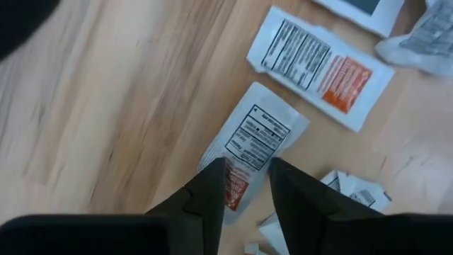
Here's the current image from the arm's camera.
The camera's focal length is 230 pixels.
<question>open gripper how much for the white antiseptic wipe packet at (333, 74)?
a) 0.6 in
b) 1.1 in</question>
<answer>b) 1.1 in</answer>
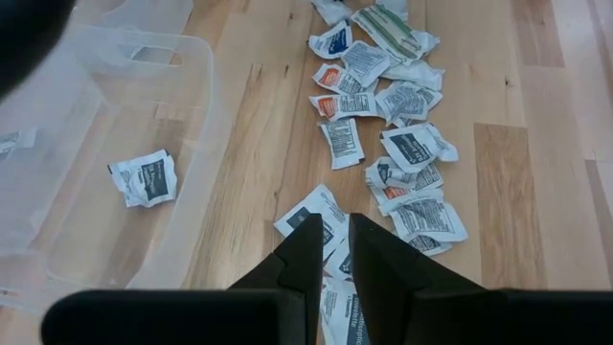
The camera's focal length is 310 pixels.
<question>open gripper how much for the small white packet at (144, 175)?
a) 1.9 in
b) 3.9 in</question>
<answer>a) 1.9 in</answer>
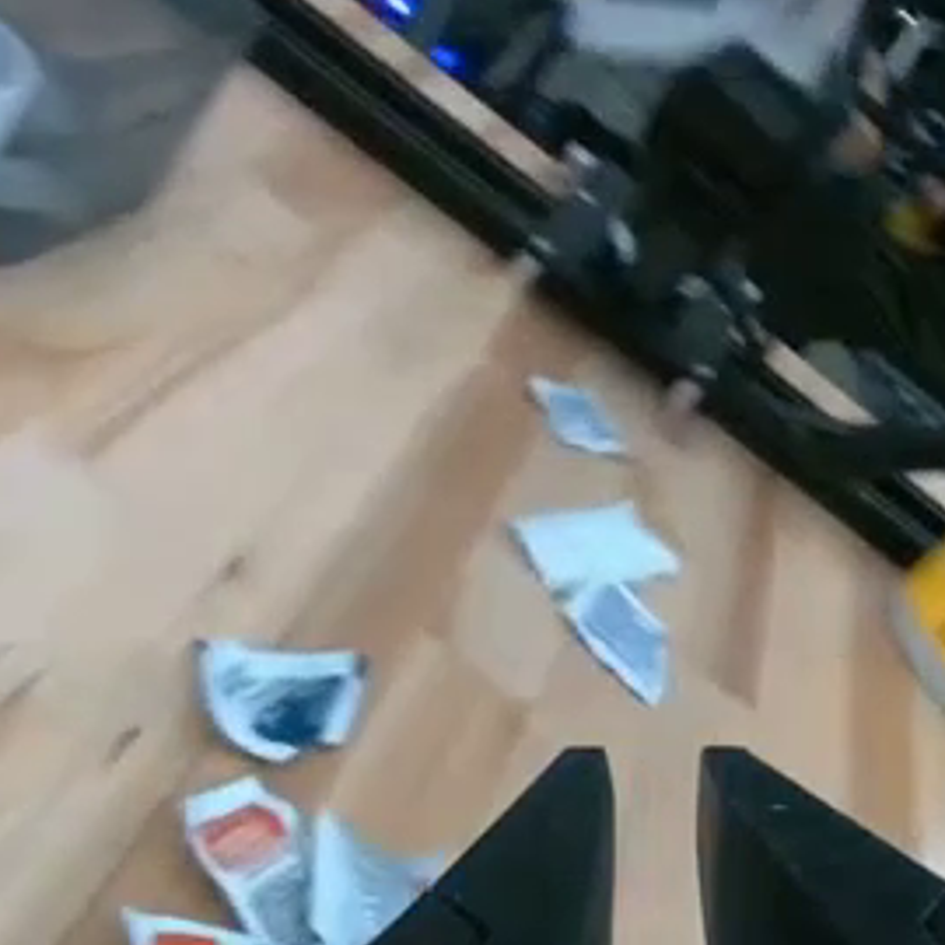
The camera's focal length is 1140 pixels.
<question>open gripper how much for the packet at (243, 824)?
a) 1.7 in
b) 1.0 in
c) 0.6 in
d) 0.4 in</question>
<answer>b) 1.0 in</answer>
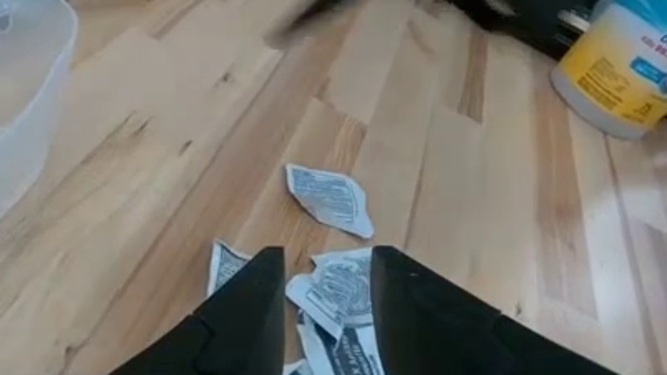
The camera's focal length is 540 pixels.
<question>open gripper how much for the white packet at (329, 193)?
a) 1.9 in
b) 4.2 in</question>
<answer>a) 1.9 in</answer>
